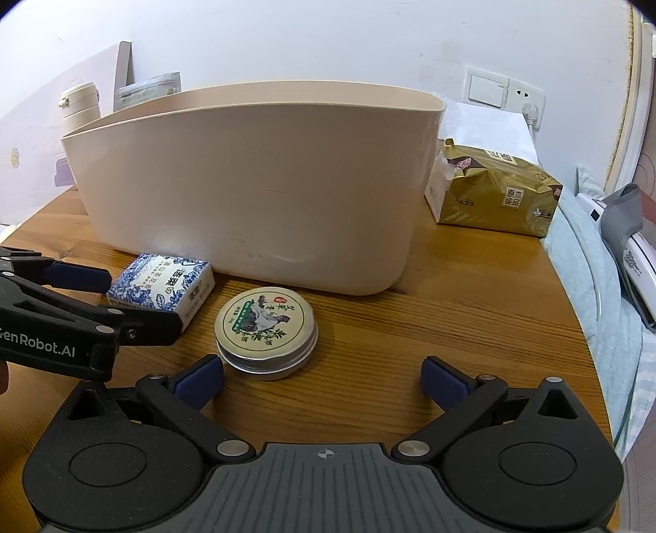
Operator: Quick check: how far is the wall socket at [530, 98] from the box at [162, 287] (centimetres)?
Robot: About 66.7 centimetres apart.
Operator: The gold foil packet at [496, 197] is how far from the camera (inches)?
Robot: 9.5 inches from the camera.
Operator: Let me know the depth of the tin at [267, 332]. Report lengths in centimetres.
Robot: It's 14.7 centimetres away.
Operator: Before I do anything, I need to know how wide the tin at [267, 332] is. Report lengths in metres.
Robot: 0.051 metres or so.
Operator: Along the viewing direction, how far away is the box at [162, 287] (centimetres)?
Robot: Depth: 16.7 centimetres.
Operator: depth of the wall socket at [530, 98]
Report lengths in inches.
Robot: That's 16.1 inches.
